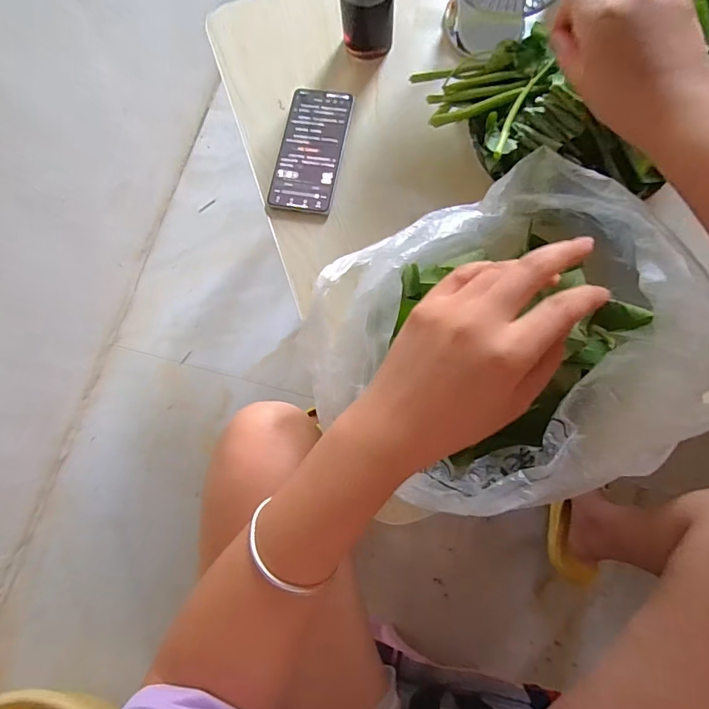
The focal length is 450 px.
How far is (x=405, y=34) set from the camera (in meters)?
0.57

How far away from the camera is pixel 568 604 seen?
774 millimetres

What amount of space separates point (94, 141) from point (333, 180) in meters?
0.55

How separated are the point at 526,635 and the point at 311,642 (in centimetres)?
60.8

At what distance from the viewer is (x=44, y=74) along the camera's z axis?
691 mm

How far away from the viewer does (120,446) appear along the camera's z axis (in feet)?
2.88

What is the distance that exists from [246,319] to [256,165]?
44.3 centimetres

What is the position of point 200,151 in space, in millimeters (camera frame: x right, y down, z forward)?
(-366, -481, 1068)

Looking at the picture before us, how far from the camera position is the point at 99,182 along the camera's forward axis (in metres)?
0.83

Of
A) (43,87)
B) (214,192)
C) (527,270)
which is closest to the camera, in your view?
(527,270)

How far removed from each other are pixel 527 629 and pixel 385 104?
84.7 cm

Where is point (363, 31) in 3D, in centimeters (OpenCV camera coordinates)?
(1.1, -38.2, 53.2)

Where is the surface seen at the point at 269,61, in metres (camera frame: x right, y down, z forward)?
(-0.108, -0.373, 0.573)

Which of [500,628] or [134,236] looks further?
[134,236]

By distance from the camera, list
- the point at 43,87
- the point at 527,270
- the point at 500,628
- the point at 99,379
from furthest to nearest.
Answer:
1. the point at 99,379
2. the point at 500,628
3. the point at 43,87
4. the point at 527,270

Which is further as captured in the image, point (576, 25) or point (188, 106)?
point (188, 106)

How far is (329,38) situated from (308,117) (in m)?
0.13

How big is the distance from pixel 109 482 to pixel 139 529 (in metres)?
0.11

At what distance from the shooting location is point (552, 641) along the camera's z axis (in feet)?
2.51

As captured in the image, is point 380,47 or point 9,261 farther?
point 9,261

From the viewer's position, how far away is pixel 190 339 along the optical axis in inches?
37.01

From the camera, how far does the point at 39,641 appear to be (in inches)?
30.38

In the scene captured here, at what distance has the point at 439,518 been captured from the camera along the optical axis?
0.82 m
